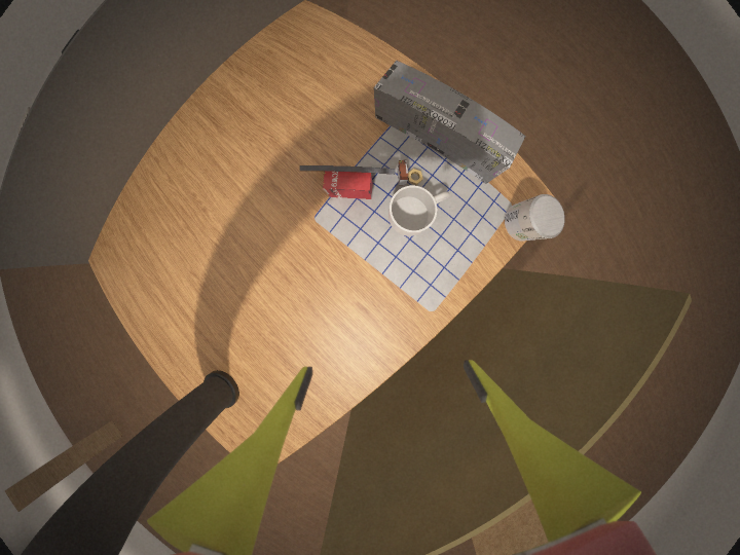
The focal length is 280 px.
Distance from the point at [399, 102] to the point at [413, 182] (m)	0.15 meters
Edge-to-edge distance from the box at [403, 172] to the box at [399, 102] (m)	0.07 meters
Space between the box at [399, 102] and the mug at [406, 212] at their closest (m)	0.07 meters
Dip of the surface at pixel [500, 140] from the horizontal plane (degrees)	0°
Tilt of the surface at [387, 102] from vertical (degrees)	0°
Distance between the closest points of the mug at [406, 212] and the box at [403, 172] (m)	0.02 meters
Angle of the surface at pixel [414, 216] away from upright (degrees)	90°
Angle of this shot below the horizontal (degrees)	85°
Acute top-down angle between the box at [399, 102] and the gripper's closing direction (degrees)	34°
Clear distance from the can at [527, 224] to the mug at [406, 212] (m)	0.13 meters
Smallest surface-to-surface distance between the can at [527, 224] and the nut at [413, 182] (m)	0.17 meters
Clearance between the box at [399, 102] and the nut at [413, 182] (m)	0.06 meters
